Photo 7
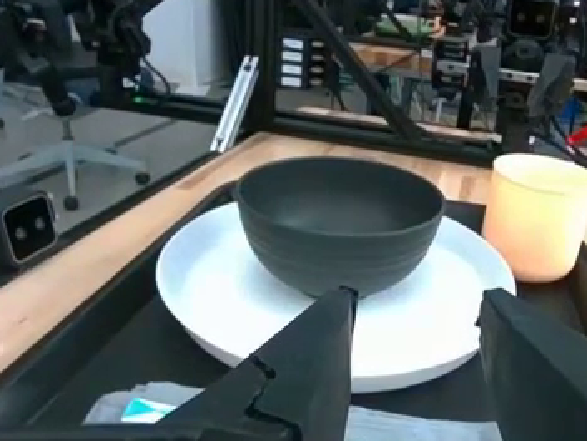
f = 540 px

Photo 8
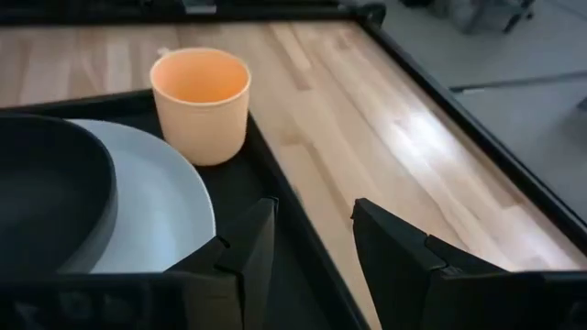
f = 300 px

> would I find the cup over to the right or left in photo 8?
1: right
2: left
2: left
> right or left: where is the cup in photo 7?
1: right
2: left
1: right
